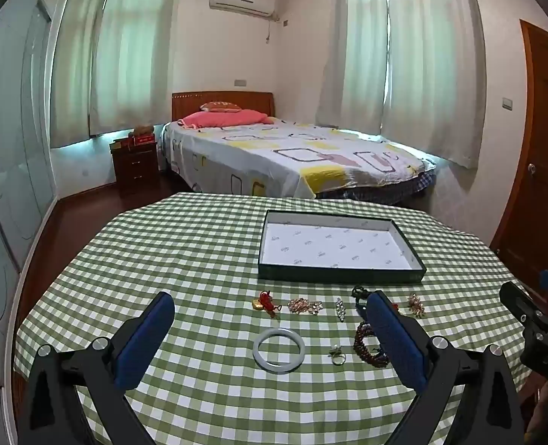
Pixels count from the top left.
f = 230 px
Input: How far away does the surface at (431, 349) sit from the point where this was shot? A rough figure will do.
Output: Around 60 millimetres.
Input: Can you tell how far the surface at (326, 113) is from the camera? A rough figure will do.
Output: Around 2178 millimetres.
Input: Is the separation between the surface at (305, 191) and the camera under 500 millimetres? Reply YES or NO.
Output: NO.
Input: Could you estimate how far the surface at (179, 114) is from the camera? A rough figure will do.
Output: Around 2198 millimetres.
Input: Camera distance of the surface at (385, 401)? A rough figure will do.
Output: Around 198 millimetres.
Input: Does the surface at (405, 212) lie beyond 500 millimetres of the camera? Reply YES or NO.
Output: YES.
